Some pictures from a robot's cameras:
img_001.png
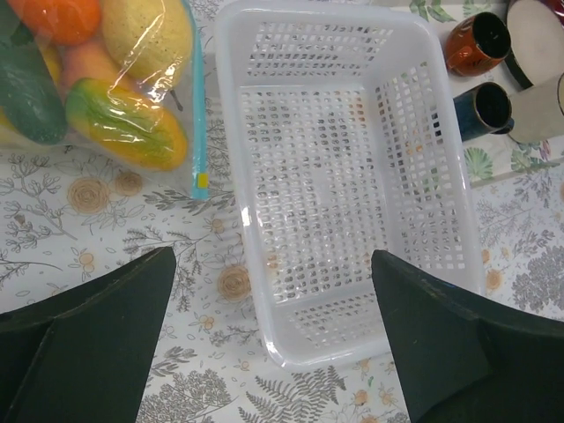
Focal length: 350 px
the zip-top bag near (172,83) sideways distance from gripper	92 millimeters to the left.
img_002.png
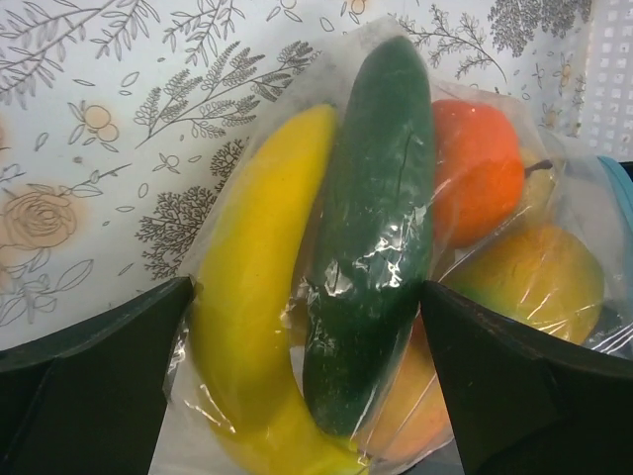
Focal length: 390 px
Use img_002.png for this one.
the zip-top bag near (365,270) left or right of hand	Right.
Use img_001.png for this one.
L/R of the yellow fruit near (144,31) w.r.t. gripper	Left.
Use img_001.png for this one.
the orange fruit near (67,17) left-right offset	165 millimeters to the left.
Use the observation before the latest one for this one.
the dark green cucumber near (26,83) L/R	Left.
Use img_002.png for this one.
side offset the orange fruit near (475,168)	70 millimeters to the right.
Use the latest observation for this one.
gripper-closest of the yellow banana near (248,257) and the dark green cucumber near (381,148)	The yellow banana.
